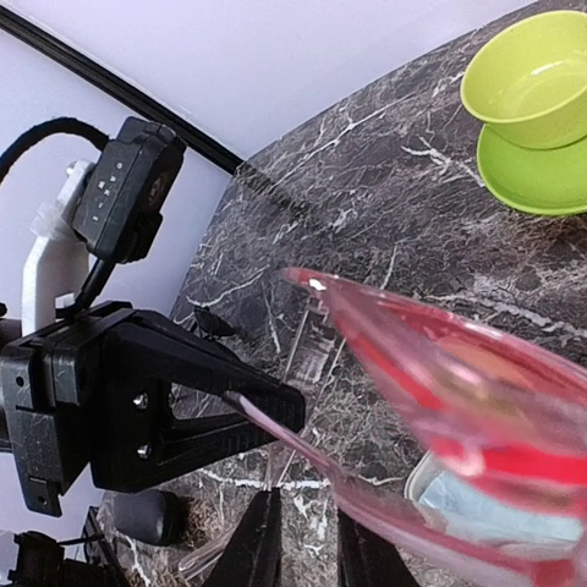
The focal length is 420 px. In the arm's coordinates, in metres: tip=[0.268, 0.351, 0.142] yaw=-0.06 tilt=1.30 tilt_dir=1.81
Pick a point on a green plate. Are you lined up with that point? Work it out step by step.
Green plate: at (583, 176)
Where the gripper would land if lowered straight down: (502, 531)
Gap right in the image ≈ 0.112 m
Gap up in the image ≈ 0.170 m
Image right, in the arm's axes = (cos(yaw), sin(yaw)) = (cos(-0.06), sin(-0.06)) = (0.998, -0.060)
Image up, in the arm's axes = (-sin(yaw), cos(yaw)) = (0.060, 0.998)
Move = gap right × image right + gap up × image up = 0.112 × (0.998, -0.060) + 0.170 × (0.060, 0.998) = (0.122, 0.163) m
New position = tip + move = (0.268, 0.351) + (0.122, 0.163) = (0.390, 0.514) m
Distance to move = √(0.122² + 0.163²) = 0.204 m
Lined up (within 0.02 m)? 0.204 ≥ 0.02, so no
